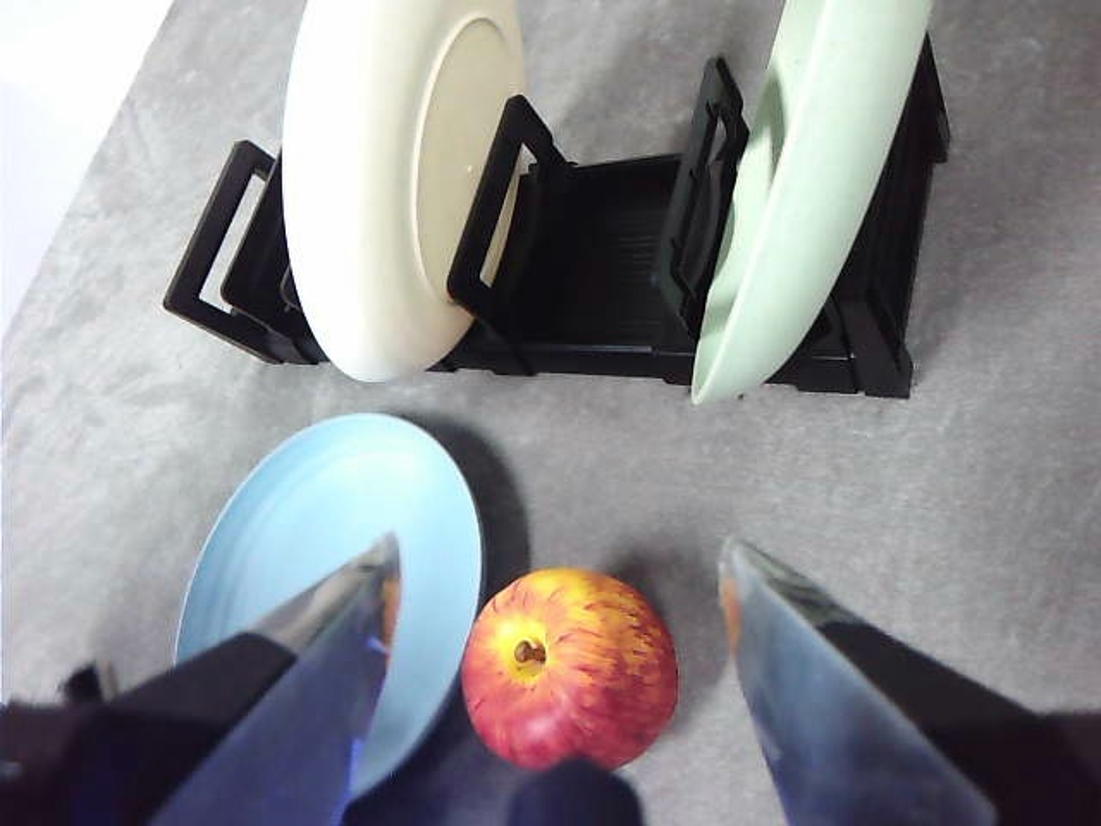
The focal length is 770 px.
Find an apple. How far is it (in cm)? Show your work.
Pixel: (572, 658)
Opposite edges: (461, 668), (676, 668)
Span in pixels = 676 − 461 = 215 px
Physical span ≈ 7.6 cm
Distance from the camera = focal length × physical span ÷ span in pixels = 770 × 7.6 ÷ 215 = 27.2 cm
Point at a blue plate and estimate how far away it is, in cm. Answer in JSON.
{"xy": [356, 477], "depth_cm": 43.0}
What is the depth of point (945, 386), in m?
0.286
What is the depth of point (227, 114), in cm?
68.2
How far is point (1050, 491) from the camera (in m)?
0.256
